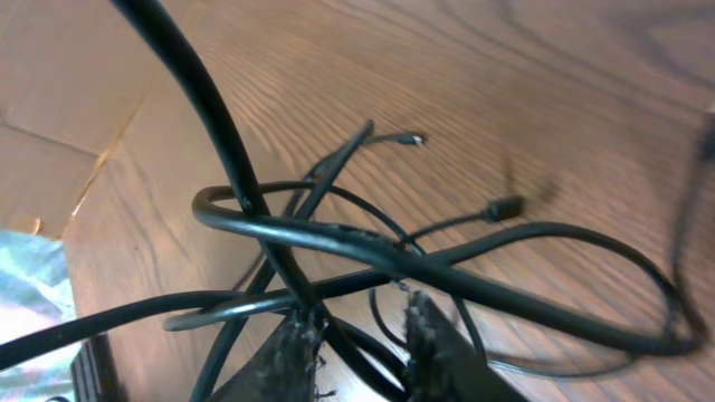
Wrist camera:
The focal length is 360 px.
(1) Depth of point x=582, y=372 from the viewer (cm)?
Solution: The depth is 21.8 cm.
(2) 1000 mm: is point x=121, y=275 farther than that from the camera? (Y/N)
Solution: N
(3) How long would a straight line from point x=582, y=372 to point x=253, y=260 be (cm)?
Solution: About 31.9 cm apart.
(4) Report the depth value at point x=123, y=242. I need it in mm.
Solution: Roughly 604 mm from the viewpoint.
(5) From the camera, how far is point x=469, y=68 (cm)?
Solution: It's about 32.4 cm away.
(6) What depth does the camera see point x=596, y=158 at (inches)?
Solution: 9.7 in or so.
